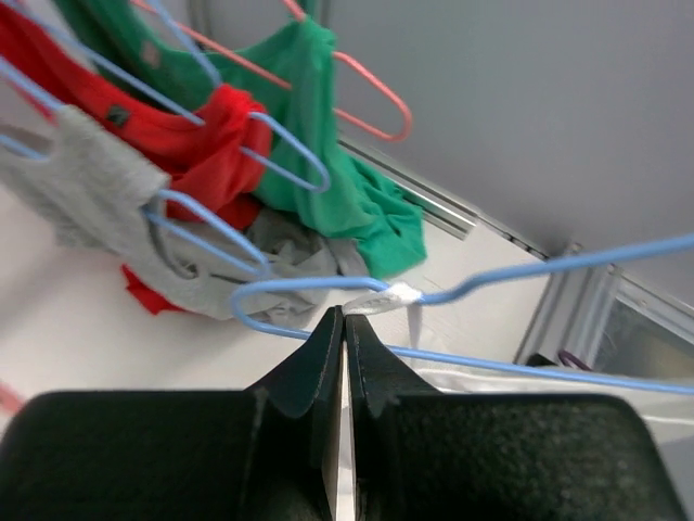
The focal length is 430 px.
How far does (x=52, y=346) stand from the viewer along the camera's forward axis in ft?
1.56

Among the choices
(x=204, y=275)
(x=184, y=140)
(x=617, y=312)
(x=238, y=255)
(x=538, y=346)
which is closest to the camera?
(x=184, y=140)

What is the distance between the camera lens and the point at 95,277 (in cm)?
52.1

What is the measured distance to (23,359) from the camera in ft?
1.52

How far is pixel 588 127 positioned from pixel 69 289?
2.155 feet

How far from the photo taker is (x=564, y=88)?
1.609 ft

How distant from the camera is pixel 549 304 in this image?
59.6cm

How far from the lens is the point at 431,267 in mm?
599

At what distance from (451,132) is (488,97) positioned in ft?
0.26

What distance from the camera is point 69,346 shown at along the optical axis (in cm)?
47.9

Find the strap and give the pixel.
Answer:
[396,294]

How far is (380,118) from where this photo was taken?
66.8cm

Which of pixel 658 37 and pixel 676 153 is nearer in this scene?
pixel 658 37

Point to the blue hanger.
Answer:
(522, 271)

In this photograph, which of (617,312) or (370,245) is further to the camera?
(617,312)

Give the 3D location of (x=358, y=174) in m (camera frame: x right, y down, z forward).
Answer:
(0.012, -0.126, 0.577)

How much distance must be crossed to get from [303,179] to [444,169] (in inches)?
15.09

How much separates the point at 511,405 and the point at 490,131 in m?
0.61

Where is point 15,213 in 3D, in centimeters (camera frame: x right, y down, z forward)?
(-43.5, -7.0, 54.7)
